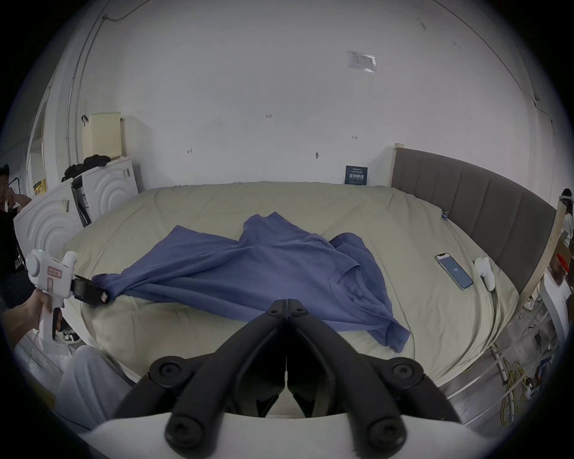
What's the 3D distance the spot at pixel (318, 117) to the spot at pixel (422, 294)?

116.9 cm

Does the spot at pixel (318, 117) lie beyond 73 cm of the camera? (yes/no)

Yes

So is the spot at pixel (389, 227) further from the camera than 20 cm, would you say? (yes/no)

Yes

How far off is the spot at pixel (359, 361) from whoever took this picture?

4.8 cm

